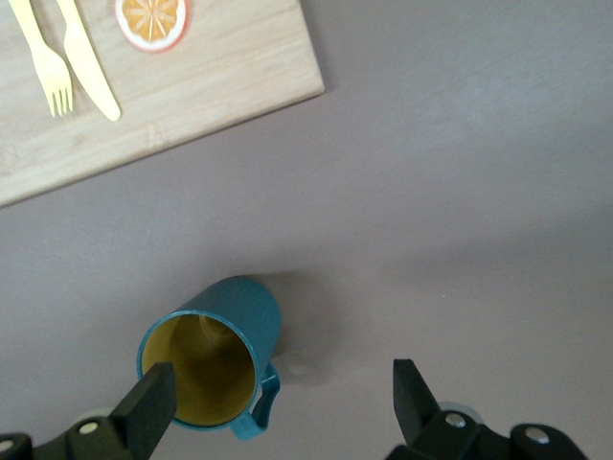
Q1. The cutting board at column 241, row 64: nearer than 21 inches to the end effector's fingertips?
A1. yes

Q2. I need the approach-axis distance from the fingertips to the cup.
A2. About 6.2 inches.

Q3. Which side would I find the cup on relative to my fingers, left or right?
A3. Left.

